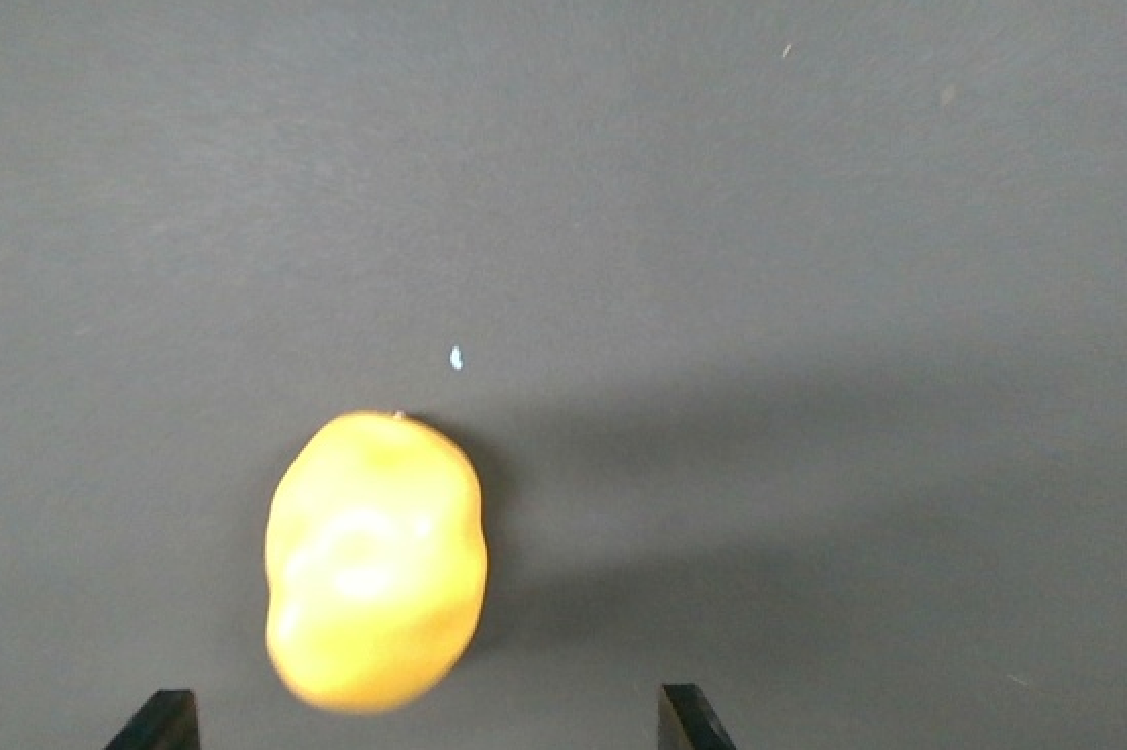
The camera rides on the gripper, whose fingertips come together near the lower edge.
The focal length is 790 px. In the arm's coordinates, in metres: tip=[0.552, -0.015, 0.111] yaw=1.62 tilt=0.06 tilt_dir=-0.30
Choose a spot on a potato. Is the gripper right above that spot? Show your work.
Potato: at (376, 561)
Spot straight below the gripper: (452, 613)
Error right in the picture: about -0.022 m
Error up in the picture: about 0.017 m
Picture right, in the arm's axes = (cos(yaw), sin(yaw)) = (cos(1.62), sin(1.62)) = (-0.049, 0.999)
Picture up, in the arm's axes = (-sin(yaw), cos(yaw)) = (-0.999, -0.049)
Move = error right * picture right + error up * picture up = -0.022 * (-0.049, 0.999) + 0.017 * (-0.999, -0.049) = (-0.016, -0.023) m
Target = tip + move = (0.552, -0.015) + (-0.016, -0.023) = (0.536, -0.038) m
Length of the move = sqrt((-0.016)^2 + (-0.023)^2) = 0.028 m
Lined up (within 0.02 m)? 0.028 >= 0.02, so no
